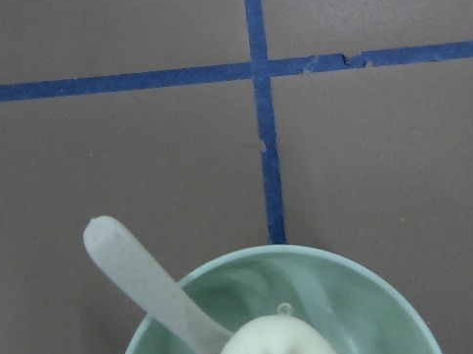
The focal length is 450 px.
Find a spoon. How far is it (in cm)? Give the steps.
Position in the image: (117, 253)
Edge pixels: (140, 305), (169, 276)
Apparent size = √((169 − 140)² + (305 − 276)²) = 41 px
Real size ≈ 1.6 cm
Depth = focal length × real size ÷ apparent size = 450 × 1.6 ÷ 41 = 17.6 cm
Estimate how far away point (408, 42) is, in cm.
25.7
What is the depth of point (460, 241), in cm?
24.2
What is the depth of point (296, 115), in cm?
25.2
